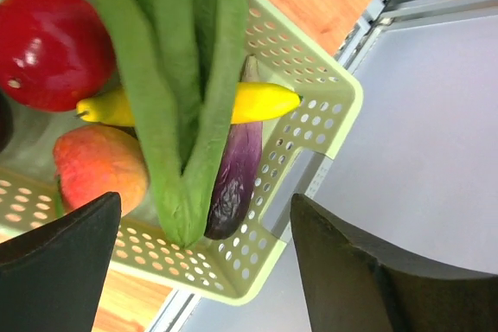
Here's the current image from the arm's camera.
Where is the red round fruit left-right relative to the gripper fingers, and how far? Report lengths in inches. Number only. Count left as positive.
3.7

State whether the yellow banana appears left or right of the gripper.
right

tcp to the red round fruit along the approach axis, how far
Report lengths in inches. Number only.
3.8

